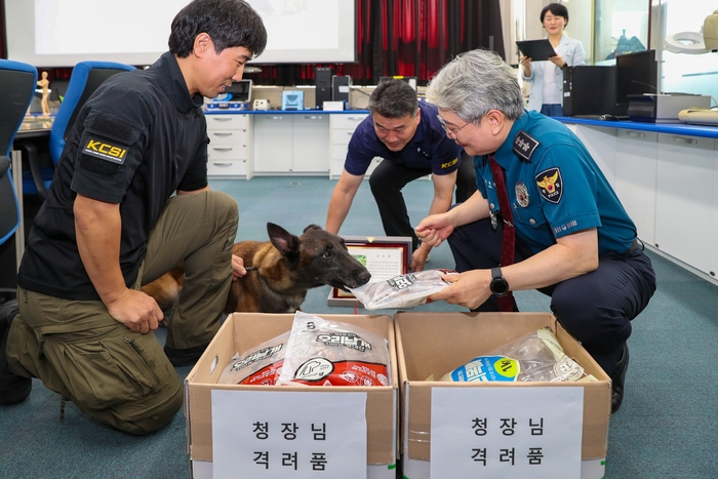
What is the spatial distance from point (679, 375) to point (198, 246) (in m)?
1.58

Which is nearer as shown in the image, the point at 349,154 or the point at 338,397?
the point at 338,397

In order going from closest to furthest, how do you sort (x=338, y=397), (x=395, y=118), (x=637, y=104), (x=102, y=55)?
(x=338, y=397)
(x=395, y=118)
(x=637, y=104)
(x=102, y=55)

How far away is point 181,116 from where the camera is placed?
1.59 metres

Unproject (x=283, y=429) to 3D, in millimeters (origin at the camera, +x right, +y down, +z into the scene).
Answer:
(-134, 338, 1088)

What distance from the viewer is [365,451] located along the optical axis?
1100 millimetres

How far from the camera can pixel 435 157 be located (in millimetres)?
2838

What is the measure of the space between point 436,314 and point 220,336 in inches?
20.8

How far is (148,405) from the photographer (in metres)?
1.58

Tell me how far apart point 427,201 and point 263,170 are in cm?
283

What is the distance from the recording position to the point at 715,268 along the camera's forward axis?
287 centimetres

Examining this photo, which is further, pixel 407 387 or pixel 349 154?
pixel 349 154

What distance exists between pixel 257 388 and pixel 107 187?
0.60 meters

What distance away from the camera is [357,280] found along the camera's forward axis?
2.04 m

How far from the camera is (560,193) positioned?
1.42 metres

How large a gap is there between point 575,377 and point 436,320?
39cm

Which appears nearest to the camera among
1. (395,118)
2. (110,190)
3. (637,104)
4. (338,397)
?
(338,397)

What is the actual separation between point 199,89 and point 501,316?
3.18 feet

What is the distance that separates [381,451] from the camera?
1.12 metres

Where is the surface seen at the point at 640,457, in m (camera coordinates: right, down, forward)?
(0.68, 0.53, 1.47)

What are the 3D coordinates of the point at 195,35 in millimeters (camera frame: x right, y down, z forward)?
(-402, -502, 1503)

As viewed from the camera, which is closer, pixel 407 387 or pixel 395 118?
pixel 407 387

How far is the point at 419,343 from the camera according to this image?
1552mm
